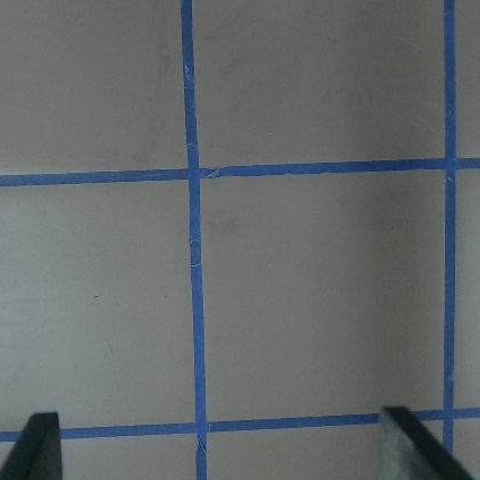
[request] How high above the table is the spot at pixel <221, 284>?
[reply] 0.0 cm
